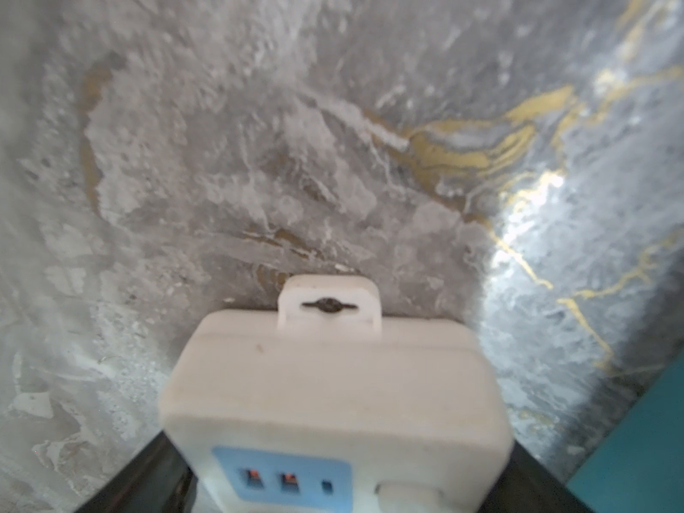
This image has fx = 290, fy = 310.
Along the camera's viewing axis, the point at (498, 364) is 8.8 cm out.
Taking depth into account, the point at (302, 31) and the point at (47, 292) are 11.4 cm apart.
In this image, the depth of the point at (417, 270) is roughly 7.3 cm.
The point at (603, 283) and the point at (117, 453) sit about 24.0 cm from each other.
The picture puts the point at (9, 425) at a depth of 16.4 cm.
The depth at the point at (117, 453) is 16.6 cm.
